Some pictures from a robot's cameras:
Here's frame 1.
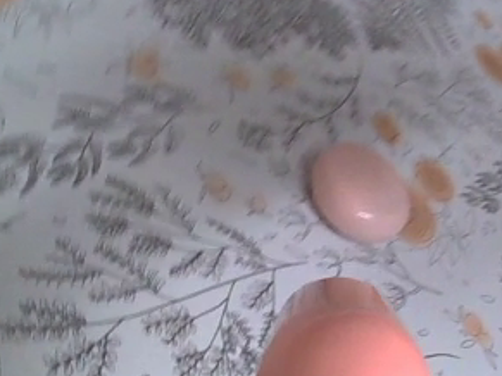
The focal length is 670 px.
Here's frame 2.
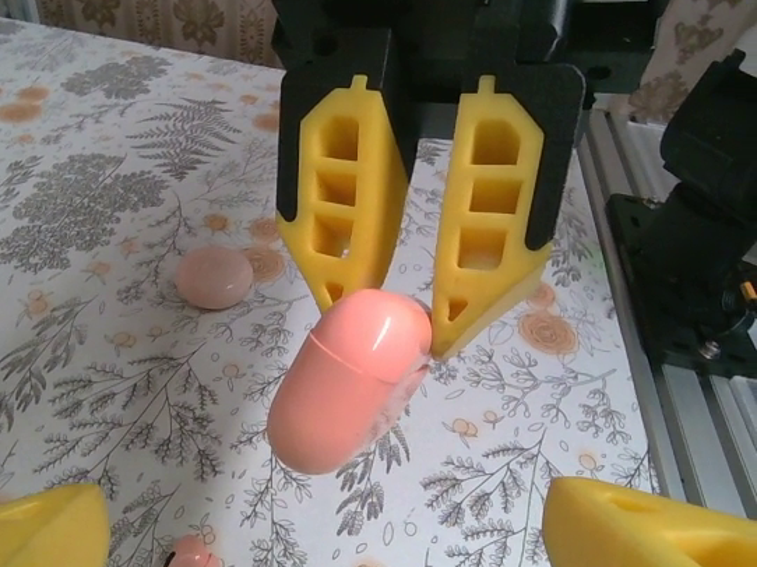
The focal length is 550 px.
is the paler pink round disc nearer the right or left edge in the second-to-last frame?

Right.

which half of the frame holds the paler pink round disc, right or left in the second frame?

Left.

